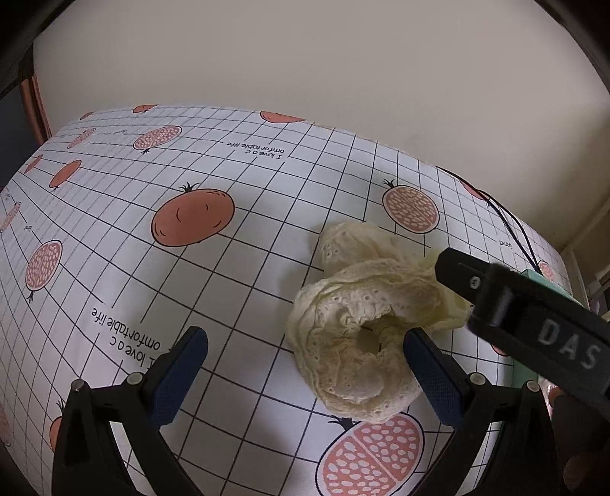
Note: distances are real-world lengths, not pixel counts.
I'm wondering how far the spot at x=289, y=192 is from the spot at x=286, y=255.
That's roughly 6.1 centimeters.
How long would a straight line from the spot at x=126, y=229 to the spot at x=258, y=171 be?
Roughly 12.6 centimeters in a straight line.
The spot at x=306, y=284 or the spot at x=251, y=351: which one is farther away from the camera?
The spot at x=306, y=284, I'd say.
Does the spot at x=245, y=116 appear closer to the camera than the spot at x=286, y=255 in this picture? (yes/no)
no
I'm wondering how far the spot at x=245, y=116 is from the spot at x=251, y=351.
Approximately 27.9 centimeters.
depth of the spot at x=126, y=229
It's about 14.4 centimeters away.
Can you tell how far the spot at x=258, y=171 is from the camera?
Around 19.6 centimeters.
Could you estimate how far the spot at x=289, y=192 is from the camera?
That's 18.7 centimeters.
